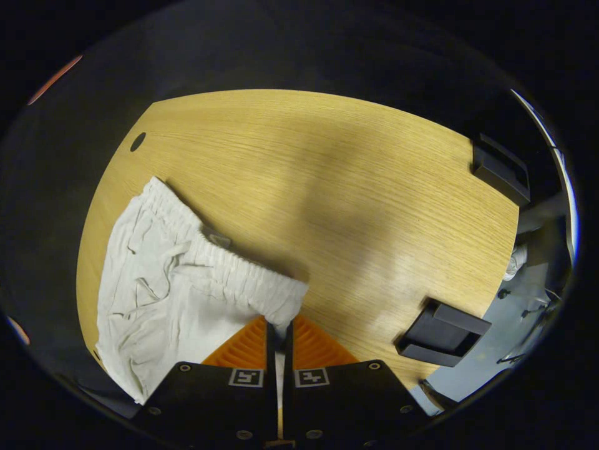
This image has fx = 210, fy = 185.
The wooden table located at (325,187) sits 17.1 centimeters from the camera.
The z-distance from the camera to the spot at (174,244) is 17.2 centimeters.
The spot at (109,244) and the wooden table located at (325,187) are 31.4 centimeters apart.
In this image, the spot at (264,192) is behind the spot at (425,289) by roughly 5.1 centimeters.
